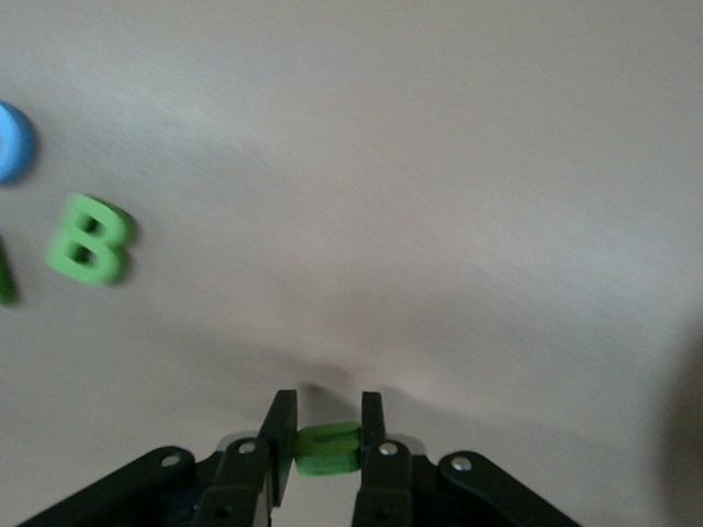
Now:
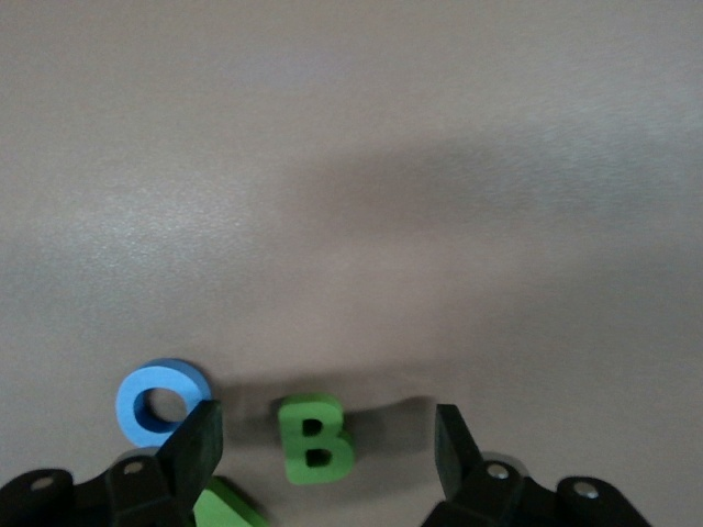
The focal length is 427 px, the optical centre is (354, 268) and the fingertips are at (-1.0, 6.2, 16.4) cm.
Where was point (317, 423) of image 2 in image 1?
[99, 227]
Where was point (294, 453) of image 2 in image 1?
[62, 237]
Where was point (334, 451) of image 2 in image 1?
[100, 259]
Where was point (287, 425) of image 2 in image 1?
[70, 209]
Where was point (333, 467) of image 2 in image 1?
[91, 271]
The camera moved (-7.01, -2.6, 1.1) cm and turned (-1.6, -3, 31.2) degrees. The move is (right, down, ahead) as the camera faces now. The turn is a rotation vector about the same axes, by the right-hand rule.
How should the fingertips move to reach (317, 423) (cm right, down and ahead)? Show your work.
In image 1: (99, 227)
Lens distortion: small
With the camera's turn undone = (99, 227) rotated by (1.6, 3, -31.2) degrees = (140, 345)
Disparity in x = 140 − 317 = -177 px
Pixels from centre = 140 − 354 = -214 px
Depth = (focal length × move right − pixels from centre × move ahead) ÷ disparity = (427 × (-7.01) − (-214) × 1.1) ÷ (-177) = (-2993.27 − (-235.4)) ÷ (-177) = -2757.87 ÷ (-177) = 15.6 cm
Right of the camera = (x − centre x) × depth ÷ focal length = (317 − 354) × 15.6 ÷ 427 = -1.4 cm
Down from the camera = (y − centre y) × depth ÷ focal length = (423 − 268) × 15.6 ÷ 427 = 5.7 cm
Offset = (right, down, depth) − fingertips = (-1.4, 5.7, 15.6) − (-1.0, 6.2, 16.4) = (-0.4, -0.5, -0.8) cm
Would the fingertips close on that exact spot? yes
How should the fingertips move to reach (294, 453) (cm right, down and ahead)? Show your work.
In image 1: (62, 237)
Lens distortion: small
With the camera's turn undone = (62, 237) rotated by (1.6, 3, -31.2) degrees = (115, 371)
Disparity in x = 115 − 294 = -179 px
Pixels from centre = 115 − 354 = -239 px
Depth = (focal length × move right − pixels from centre × move ahead) ÷ disparity = (427 × (-7.01) − (-239) × 1.1) ÷ (-179) = (-2993.27 − (-262.9)) ÷ (-179) = -2730.37 ÷ (-179) = 15.3 cm
Right of the camera = (x − centre x) × depth ÷ focal length = (294 − 354) × 15.3 ÷ 427 = -2.1 cm
Down from the camera = (y − centre y) × depth ÷ focal length = (453 − 268) × 15.3 ÷ 427 = 6.6 cm
Offset = (right, down, depth) − fingertips = (-2.1, 6.6, 15.3) − (-1.0, 6.2, 16.4) = (-1.1, 0.4, -1.1) cm
Would the fingertips close on that exact spot? yes
